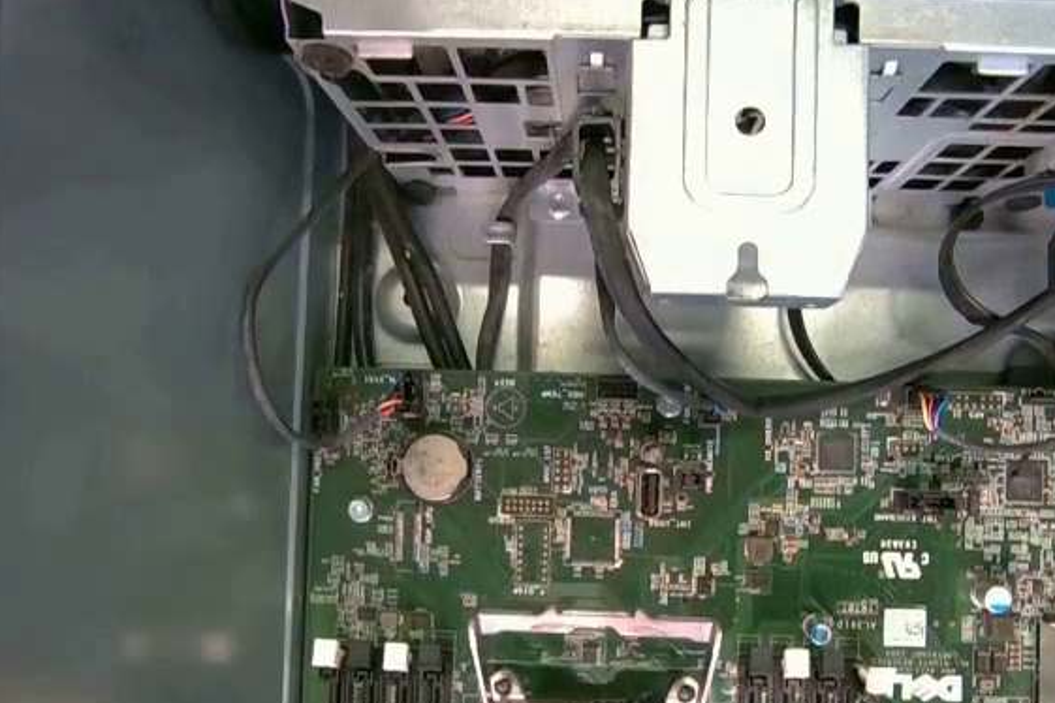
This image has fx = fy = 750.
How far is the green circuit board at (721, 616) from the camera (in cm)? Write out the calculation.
Actual size ≈ 22.7 cm
Opposite edges: (307, 609), (1044, 622)
Apparent size = √((1044 - 307)² + (622 - 609)²) = 737 px
Depth = focal length × actual size / apparent size = 750 × 22.7 / 737 = 23.1 cm
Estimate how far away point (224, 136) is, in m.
0.180
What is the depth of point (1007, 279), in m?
0.244
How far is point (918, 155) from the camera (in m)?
0.209
